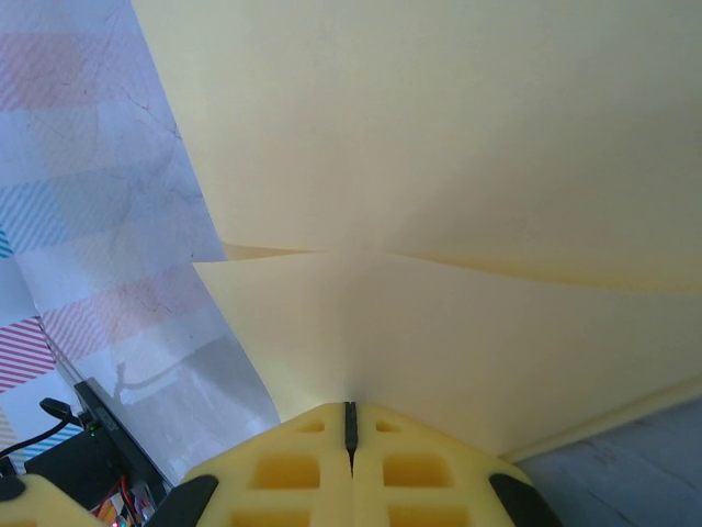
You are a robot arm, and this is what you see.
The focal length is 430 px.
> Which is nearer to us in this shot, the spot at (260, 190) or the spot at (679, 327)?
the spot at (679, 327)
> What is the distance between the camera and the spot at (448, 338)? Round it. Write numbers in words.
seven centimetres
> How far from the camera would you say the spot at (421, 203) is? Round it. Write numbers in words.
six centimetres
